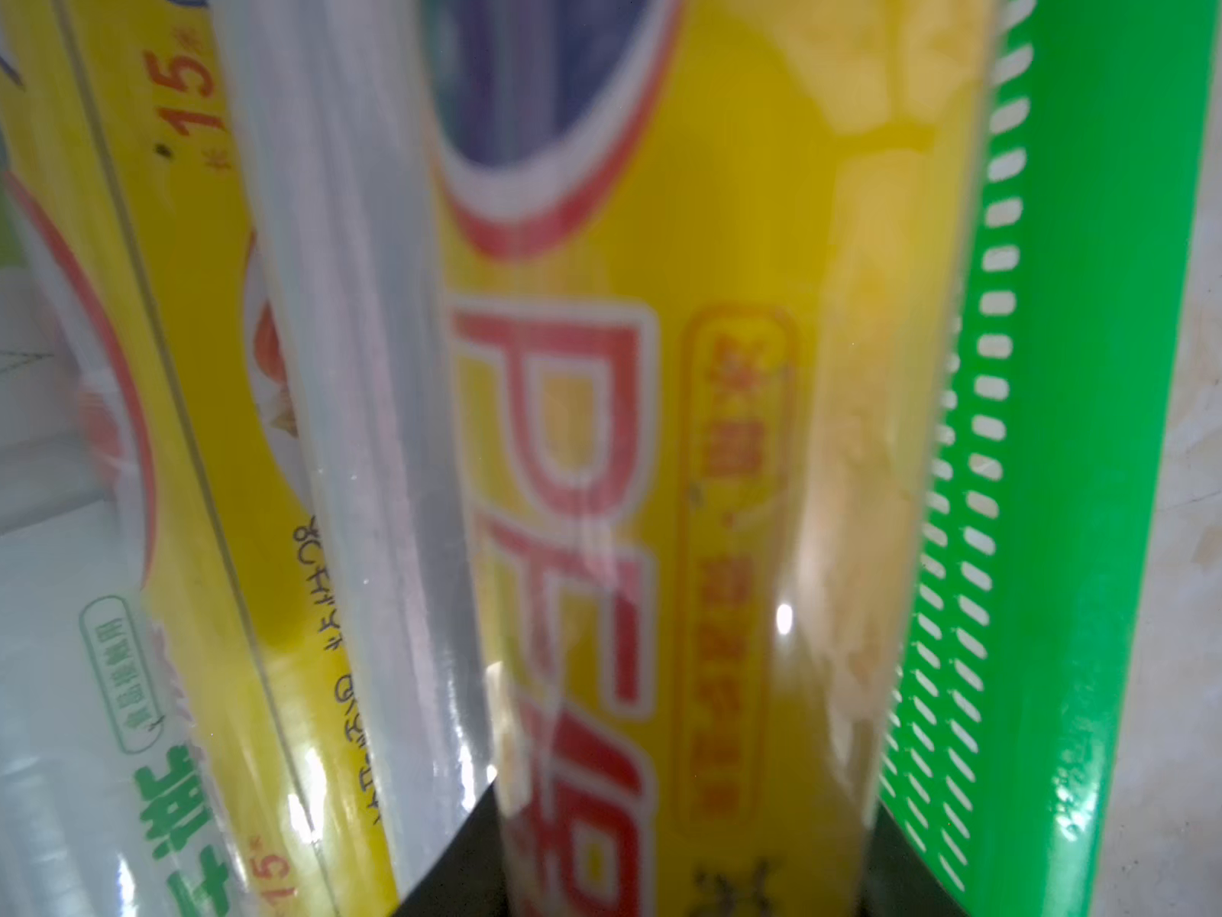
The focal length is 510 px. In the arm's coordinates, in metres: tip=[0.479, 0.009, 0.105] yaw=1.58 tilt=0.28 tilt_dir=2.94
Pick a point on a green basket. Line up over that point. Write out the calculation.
Green basket: pixel (1003, 724)
Spot straight below the gripper: (670, 719)
Offset right in the image ≈ 0.070 m
Offset up in the image ≈ -0.008 m
Image right, in the arm's axes = (cos(yaw), sin(yaw)) = (cos(1.58), sin(1.58)) = (-0.009, 1.000)
Image up, in the arm's axes = (-sin(yaw), cos(yaw)) = (-1.000, -0.009)
Move = offset right * image right + offset up * image up = 0.070 * (-0.009, 1.000) + (-0.008) * (-1.000, -0.009) = (0.007, 0.070) m
New position = tip + move = (0.479, 0.009) + (0.007, 0.070) = (0.486, 0.079) m
Length of the move = sqrt(0.007^2 + 0.070^2) = 0.070 m
Lined up already (within 0.02 m)? 0.070 >= 0.02, so no
